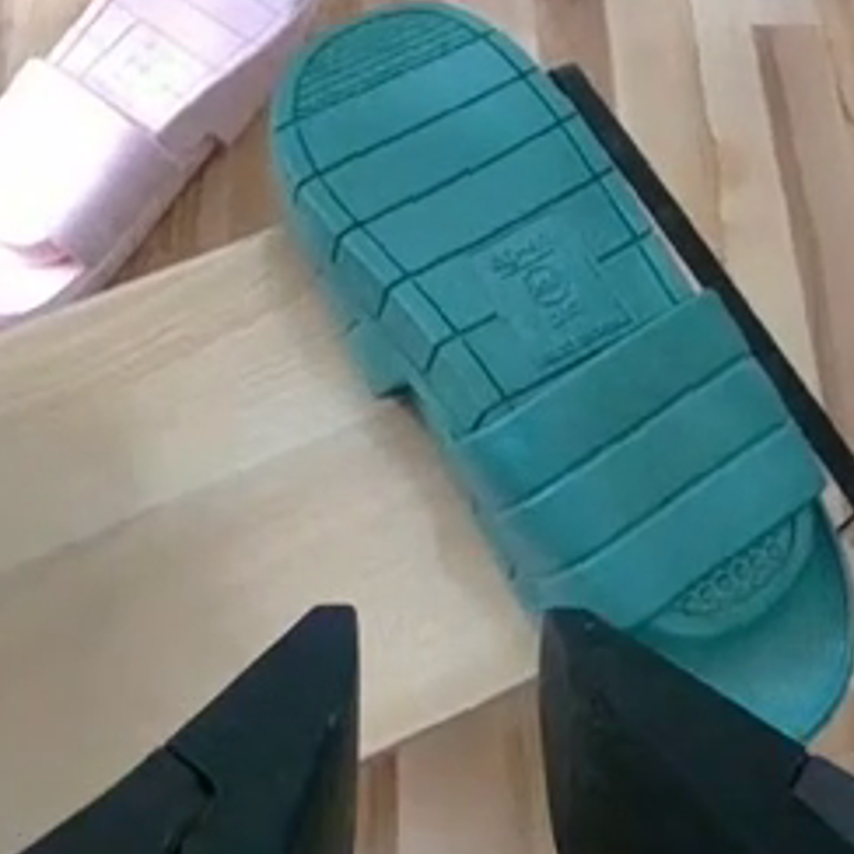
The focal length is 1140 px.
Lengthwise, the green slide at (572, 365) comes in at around two hundred eighty-nine millimetres.
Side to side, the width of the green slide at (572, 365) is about ninety-five millimetres.
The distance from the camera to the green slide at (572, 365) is three hundred fifty-two millimetres.
